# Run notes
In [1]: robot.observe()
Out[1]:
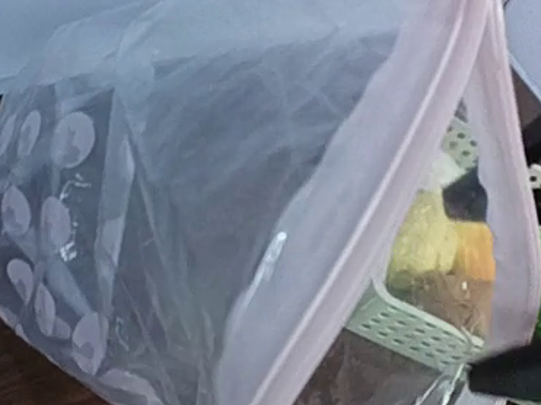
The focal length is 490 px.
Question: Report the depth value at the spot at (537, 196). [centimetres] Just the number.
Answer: 18.9

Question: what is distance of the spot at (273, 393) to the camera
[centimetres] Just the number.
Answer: 6.1

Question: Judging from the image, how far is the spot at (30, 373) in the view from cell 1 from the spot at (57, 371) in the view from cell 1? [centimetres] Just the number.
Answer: 2.0

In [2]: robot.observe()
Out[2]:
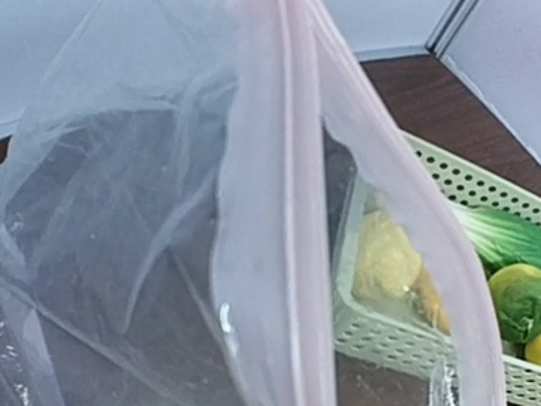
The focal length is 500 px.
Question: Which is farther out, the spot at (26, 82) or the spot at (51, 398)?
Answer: spot at (26, 82)

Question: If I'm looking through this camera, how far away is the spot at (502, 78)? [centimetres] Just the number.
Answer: 74.0

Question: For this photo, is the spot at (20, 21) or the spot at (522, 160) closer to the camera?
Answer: spot at (20, 21)

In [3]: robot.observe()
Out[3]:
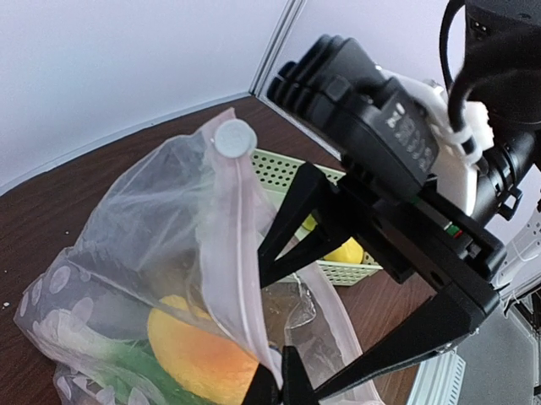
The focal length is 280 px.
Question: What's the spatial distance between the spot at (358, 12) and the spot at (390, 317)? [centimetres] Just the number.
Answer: 68.7

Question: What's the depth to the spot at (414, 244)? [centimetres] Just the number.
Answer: 10.6

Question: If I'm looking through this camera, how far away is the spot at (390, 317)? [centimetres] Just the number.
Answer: 46.7

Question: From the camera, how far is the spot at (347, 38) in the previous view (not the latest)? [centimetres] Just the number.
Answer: 67.9

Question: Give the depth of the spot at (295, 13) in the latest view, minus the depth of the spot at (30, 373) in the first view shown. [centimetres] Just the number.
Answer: 34.0

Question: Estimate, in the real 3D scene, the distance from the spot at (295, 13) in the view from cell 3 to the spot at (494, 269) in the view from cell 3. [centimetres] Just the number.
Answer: 77.5

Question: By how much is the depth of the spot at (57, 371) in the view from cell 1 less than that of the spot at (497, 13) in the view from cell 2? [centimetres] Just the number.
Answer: 41.7

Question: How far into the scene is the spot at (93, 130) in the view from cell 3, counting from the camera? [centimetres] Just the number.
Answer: 44.3

